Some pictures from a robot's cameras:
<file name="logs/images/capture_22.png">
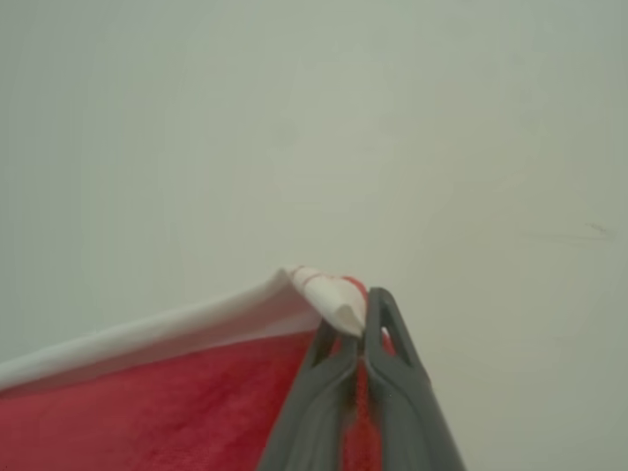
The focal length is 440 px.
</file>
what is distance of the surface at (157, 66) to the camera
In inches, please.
20.5 inches
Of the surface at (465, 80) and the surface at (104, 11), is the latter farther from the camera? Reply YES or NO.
YES
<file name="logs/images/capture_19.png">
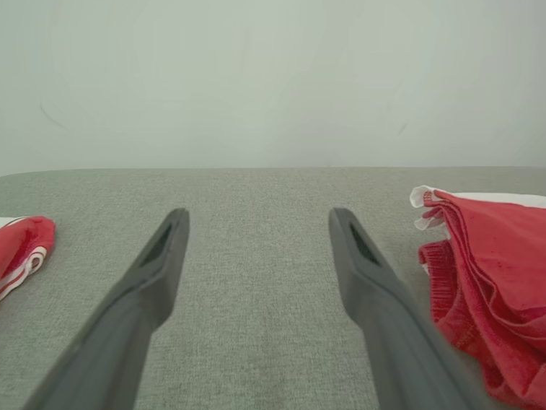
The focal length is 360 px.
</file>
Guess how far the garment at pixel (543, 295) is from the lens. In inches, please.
6.9 inches
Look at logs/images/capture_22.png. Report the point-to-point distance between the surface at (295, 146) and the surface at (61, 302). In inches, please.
12.9 inches
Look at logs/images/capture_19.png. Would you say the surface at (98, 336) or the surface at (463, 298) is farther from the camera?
The surface at (463, 298)
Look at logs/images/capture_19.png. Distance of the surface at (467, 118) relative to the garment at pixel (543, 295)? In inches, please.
18.8 inches
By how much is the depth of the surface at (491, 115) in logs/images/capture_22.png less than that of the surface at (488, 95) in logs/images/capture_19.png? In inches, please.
5.2 inches
